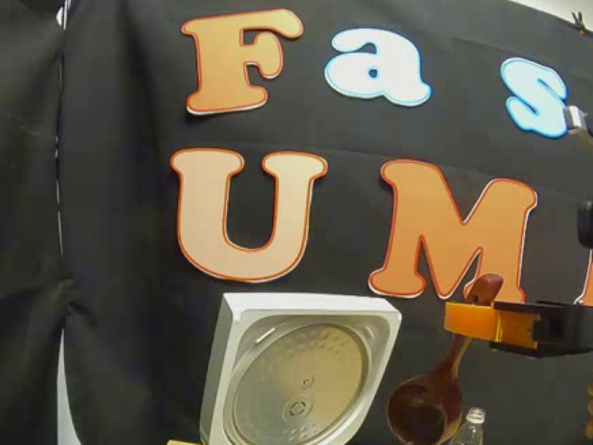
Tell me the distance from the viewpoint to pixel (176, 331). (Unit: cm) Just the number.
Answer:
88.7
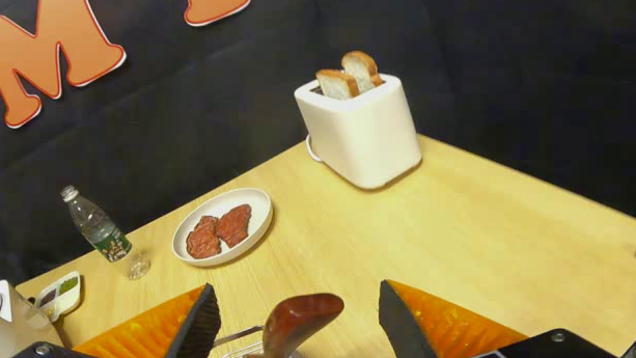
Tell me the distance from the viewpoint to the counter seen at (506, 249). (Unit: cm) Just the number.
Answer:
29.7
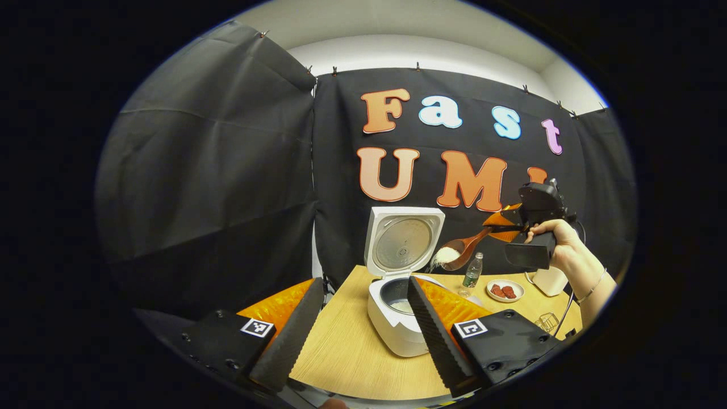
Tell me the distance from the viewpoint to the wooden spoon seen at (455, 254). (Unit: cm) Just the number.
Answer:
34.2
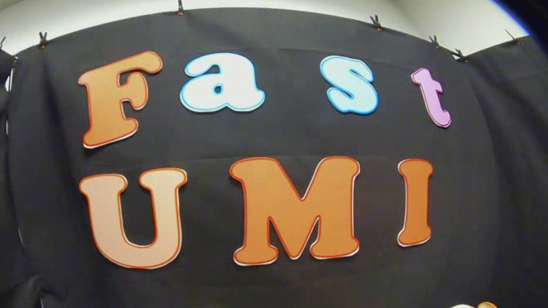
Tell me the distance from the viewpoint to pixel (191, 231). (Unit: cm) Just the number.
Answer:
60.7
